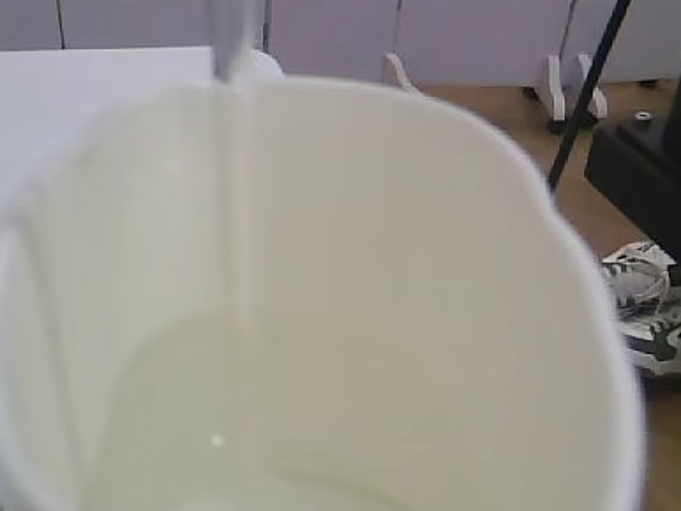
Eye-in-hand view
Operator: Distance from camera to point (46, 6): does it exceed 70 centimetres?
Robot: yes
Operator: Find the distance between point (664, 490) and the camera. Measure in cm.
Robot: 119.6 centimetres
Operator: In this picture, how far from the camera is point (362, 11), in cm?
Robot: 191.1 centimetres
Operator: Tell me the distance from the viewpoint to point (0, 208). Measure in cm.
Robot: 34.9 centimetres
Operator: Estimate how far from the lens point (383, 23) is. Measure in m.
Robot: 1.951 metres
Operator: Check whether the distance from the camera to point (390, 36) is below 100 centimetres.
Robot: no
